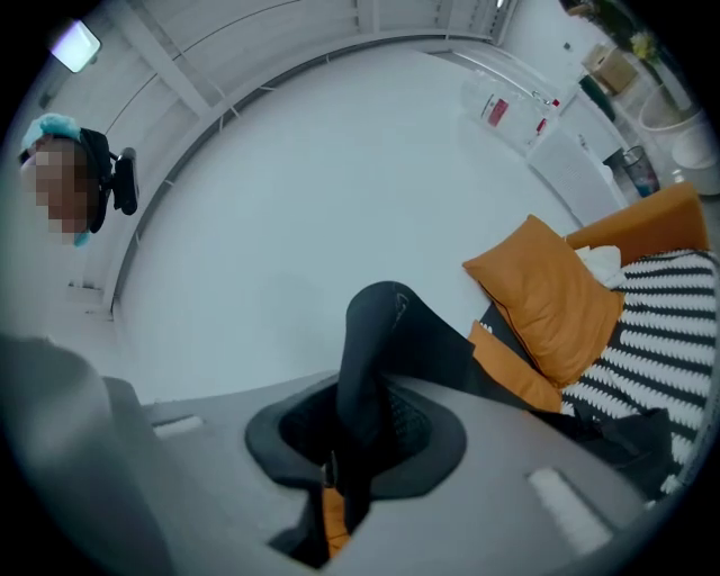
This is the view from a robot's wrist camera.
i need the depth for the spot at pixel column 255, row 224 Approximately 672 millimeters
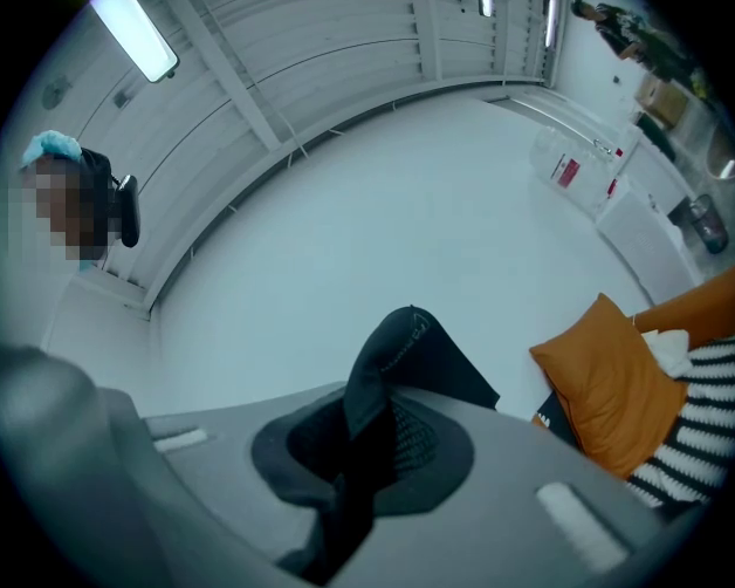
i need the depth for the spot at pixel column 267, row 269 Approximately 870 millimeters
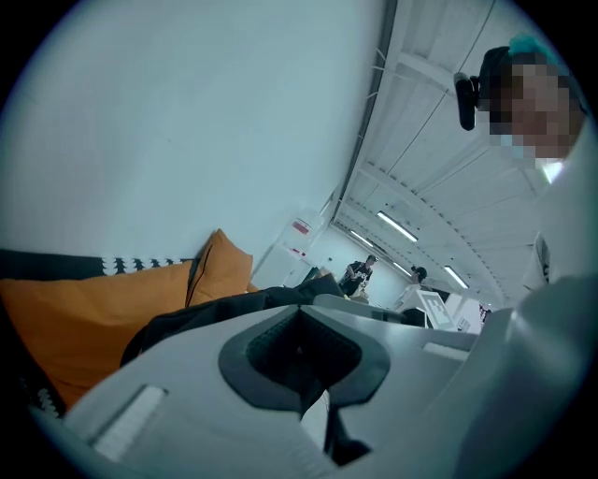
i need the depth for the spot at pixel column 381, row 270 Approximately 5152 millimeters
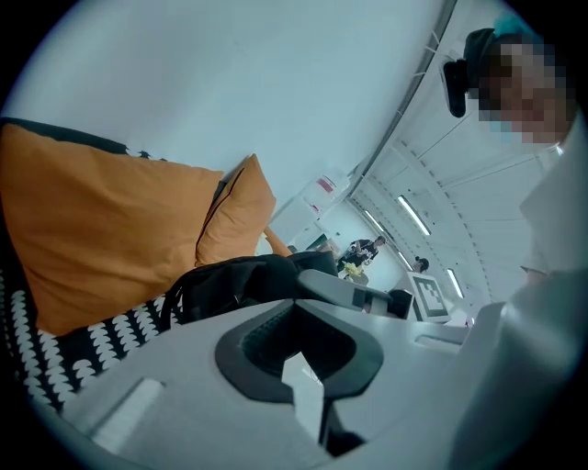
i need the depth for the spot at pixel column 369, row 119 Approximately 1067 millimeters
